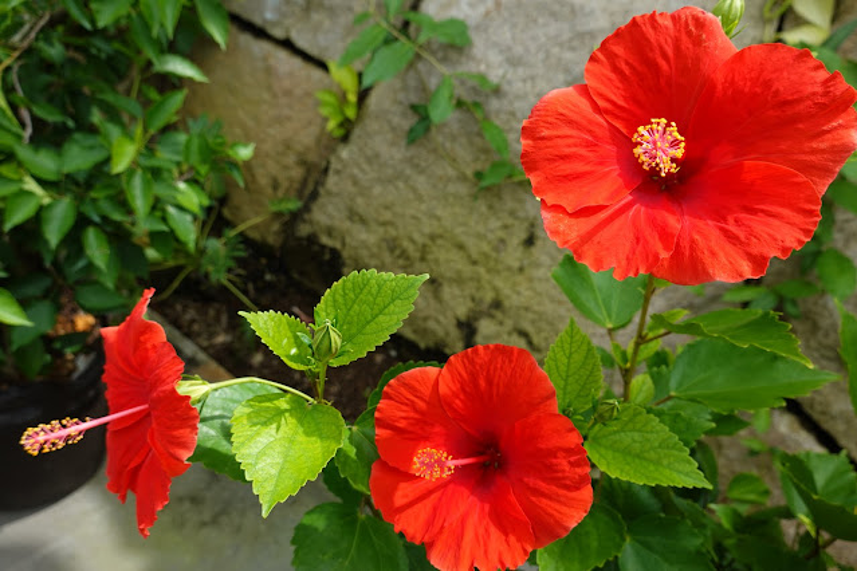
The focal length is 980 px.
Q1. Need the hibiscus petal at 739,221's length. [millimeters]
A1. 66

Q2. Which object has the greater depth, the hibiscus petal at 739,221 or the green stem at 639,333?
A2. green stem

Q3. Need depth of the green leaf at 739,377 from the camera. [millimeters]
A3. 476

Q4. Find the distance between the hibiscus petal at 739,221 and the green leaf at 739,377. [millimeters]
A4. 141

